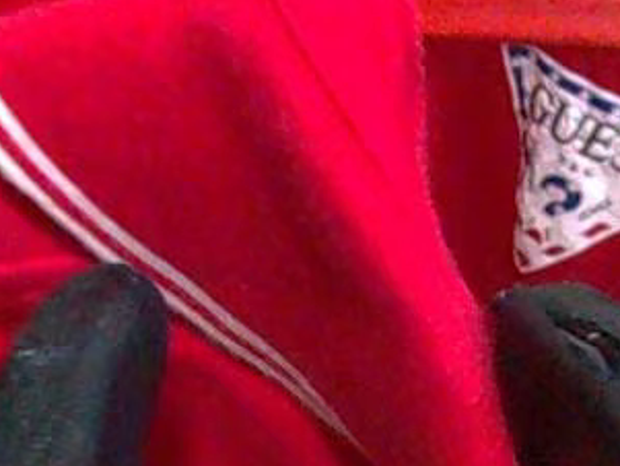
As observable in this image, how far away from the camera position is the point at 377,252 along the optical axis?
91mm

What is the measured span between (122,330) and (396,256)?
3.0 cm

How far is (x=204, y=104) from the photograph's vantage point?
100 millimetres

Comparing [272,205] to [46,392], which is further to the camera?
[272,205]

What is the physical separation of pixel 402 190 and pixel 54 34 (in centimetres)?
4.9

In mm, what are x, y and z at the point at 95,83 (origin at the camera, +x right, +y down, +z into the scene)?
(-27, -19, 103)

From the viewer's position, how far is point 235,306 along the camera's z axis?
10.6cm

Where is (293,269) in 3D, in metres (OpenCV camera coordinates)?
(-0.002, 0.004, 0.100)

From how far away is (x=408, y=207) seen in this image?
9.4 centimetres

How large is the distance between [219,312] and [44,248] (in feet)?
0.080

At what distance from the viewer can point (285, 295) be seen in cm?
10.2

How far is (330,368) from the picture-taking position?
101 mm

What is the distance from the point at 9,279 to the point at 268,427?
0.129 feet

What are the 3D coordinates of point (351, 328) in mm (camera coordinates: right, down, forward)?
(5, 11, 96)

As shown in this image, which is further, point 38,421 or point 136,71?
point 136,71

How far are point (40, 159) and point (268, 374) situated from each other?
0.133ft

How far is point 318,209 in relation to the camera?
0.314 ft

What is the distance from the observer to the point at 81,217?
10.7 cm

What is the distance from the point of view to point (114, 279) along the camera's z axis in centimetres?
9.4
